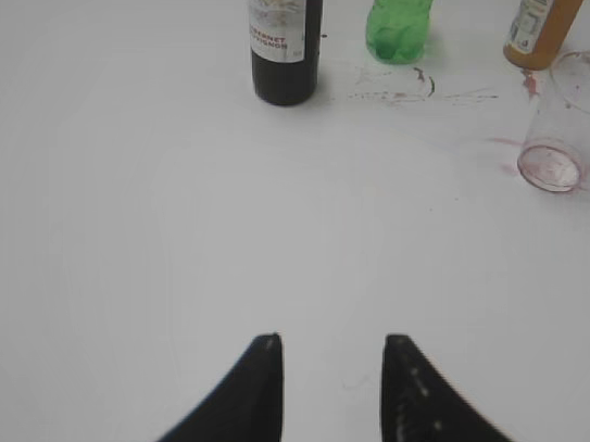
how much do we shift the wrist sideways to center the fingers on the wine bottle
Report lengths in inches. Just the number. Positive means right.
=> -1.4
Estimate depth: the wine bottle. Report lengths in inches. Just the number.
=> 17.4
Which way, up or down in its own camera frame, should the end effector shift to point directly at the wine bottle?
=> up
